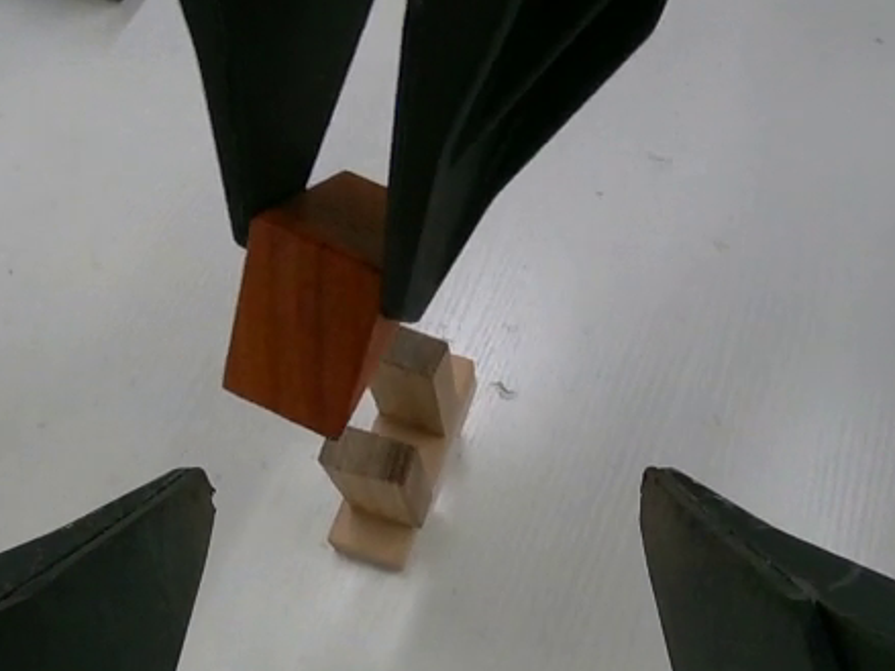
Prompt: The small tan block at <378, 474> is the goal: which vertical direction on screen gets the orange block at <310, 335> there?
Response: Down

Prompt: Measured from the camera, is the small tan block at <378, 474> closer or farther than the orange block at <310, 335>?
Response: Farther

